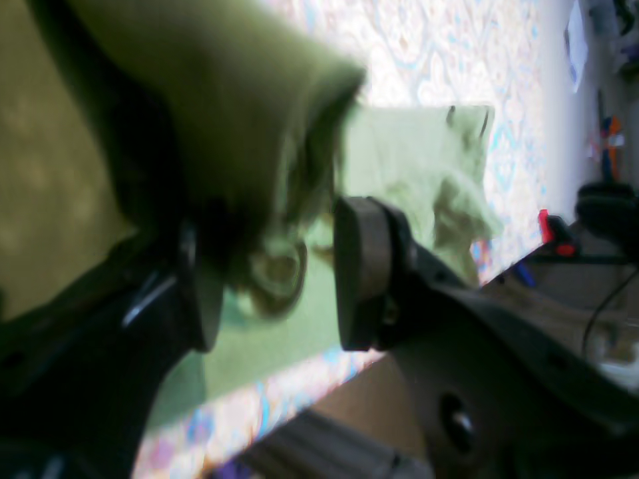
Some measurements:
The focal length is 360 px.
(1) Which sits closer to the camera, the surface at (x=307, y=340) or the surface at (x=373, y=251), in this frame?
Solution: The surface at (x=373, y=251)
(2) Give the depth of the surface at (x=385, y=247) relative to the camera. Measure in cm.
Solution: 8.9 centimetres
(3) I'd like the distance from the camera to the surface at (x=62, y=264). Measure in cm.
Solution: 13.3 centimetres
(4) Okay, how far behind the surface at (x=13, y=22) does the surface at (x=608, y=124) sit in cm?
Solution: 99.0 centimetres
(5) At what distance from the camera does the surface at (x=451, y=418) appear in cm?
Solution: 7.7 centimetres
